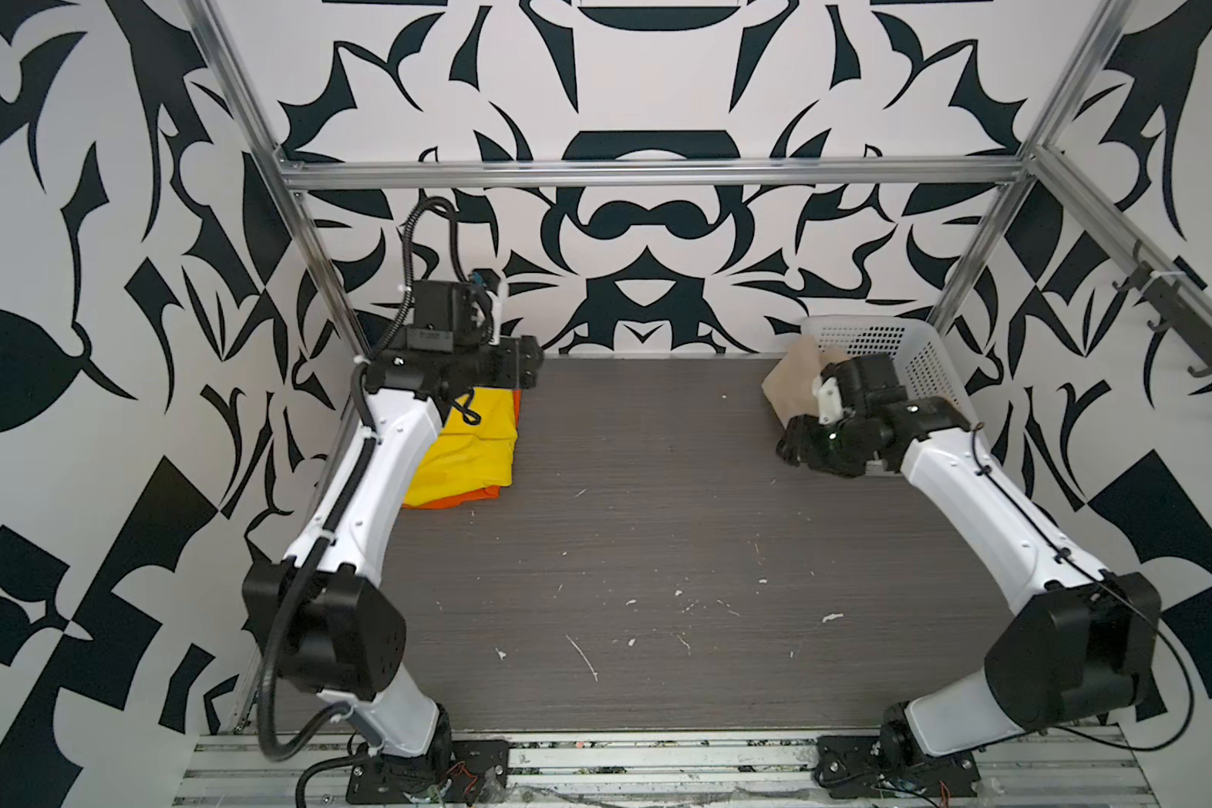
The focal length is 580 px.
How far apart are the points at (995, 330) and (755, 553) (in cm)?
60.0
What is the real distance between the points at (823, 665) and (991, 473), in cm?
44.5
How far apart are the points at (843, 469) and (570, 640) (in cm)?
46.2
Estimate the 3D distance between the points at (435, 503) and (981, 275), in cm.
107.8
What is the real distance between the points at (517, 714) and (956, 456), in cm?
63.8
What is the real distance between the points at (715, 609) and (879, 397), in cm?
42.5
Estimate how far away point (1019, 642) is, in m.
0.454
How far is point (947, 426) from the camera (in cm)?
58.3
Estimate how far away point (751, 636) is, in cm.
87.5
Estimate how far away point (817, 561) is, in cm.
94.7
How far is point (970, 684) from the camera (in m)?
0.555
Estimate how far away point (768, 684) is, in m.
0.833
